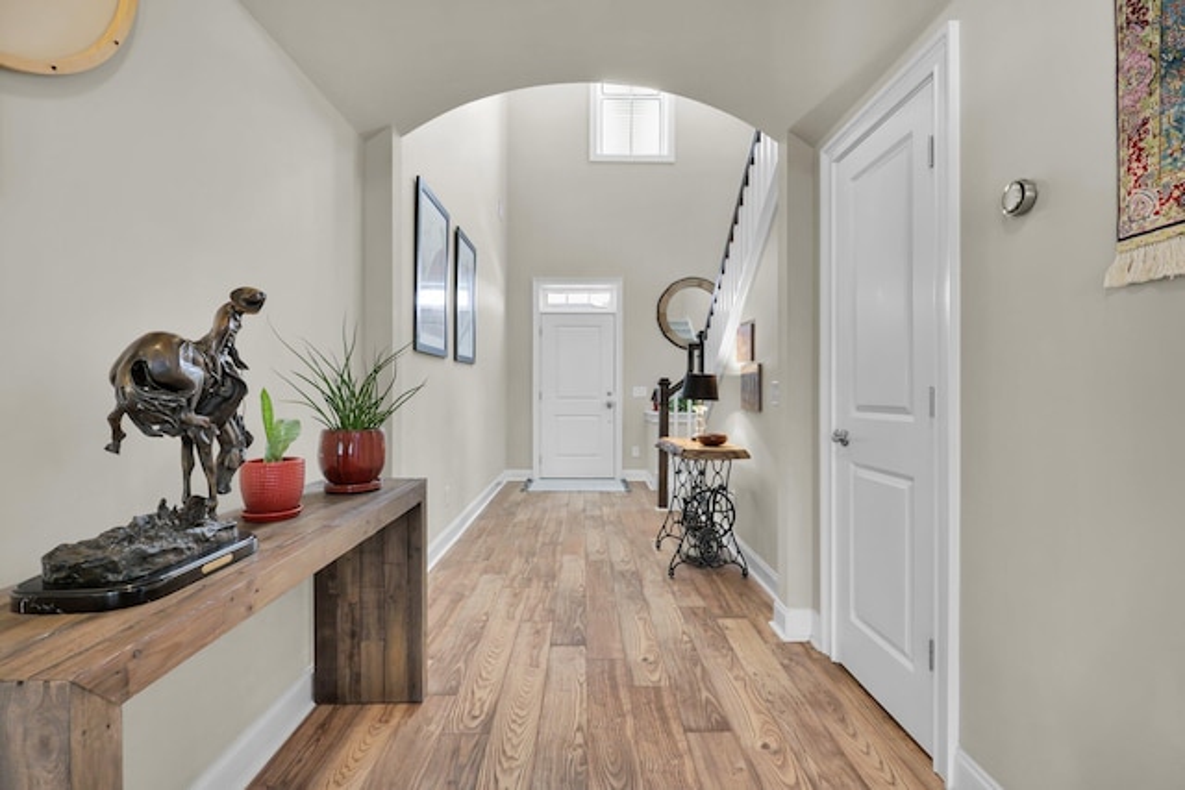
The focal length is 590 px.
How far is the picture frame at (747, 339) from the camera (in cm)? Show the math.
Endpoints: (745, 321), (745, 364)
Real size ≈ 24.2 cm
Size in pixels = 364 − 321 = 43 px
Distance from the camera = focal length × real size ÷ size in pixels = 590 × 24.2 ÷ 43 = 332.0 cm
